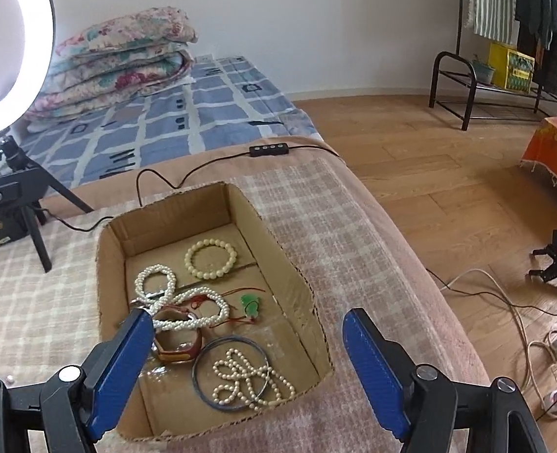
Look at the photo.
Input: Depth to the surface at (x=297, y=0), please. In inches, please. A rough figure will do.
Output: Looks like 48 in.
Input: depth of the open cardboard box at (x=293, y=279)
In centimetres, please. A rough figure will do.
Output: Estimated at 26 cm.
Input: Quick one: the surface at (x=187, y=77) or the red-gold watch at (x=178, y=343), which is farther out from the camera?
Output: The surface at (x=187, y=77), I'd say.
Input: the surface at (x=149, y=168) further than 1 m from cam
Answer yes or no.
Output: no
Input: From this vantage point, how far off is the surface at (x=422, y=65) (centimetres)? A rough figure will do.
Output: About 160 cm.
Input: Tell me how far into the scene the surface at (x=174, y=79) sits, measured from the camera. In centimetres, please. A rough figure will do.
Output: The surface at (x=174, y=79) sits about 95 cm away.
